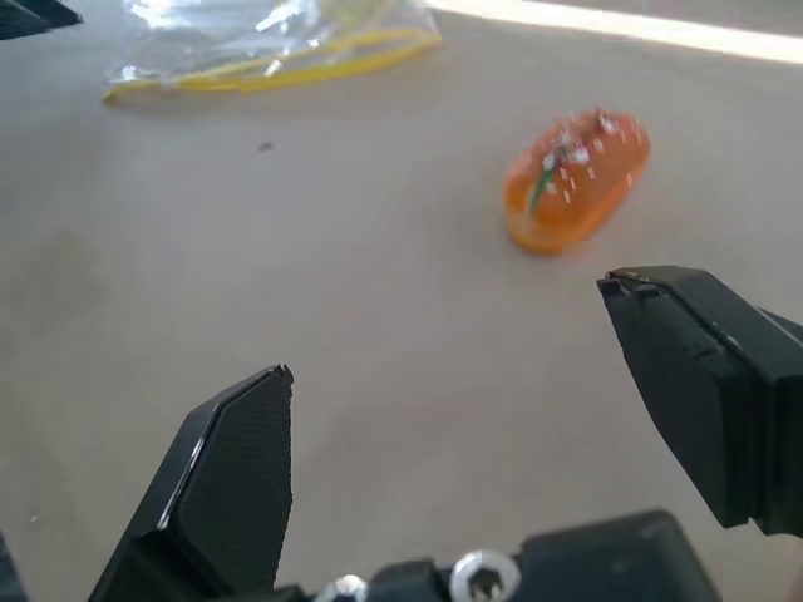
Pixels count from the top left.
[INFO] depth of the orange snack: 20.3 centimeters
[INFO] est. length of the orange snack: 7.9 centimeters
[INFO] width of the orange snack: 4.4 centimeters
